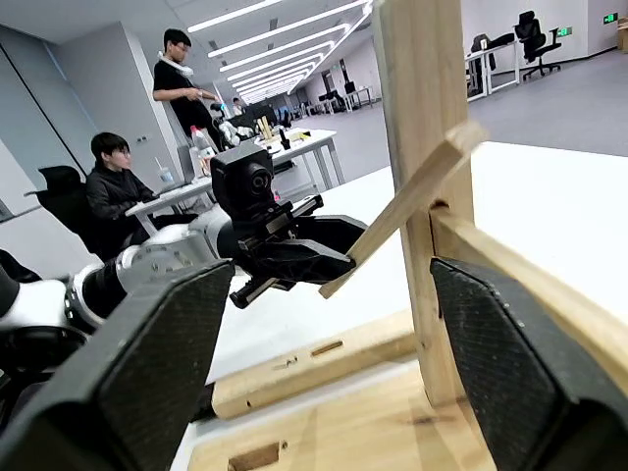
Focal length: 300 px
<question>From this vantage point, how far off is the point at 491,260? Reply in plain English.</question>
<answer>It's roughly 9.7 cm from the lens.</answer>
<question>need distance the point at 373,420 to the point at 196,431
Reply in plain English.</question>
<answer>Estimated: 17.0 cm.</answer>
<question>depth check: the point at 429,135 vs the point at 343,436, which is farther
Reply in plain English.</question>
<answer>It's the point at 343,436.</answer>
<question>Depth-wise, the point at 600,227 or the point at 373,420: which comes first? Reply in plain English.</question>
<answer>That would be the point at 373,420.</answer>
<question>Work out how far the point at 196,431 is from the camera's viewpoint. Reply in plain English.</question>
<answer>Looks like 26.9 cm.</answer>
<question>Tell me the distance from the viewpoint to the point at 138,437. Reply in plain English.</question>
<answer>5.6 cm.</answer>
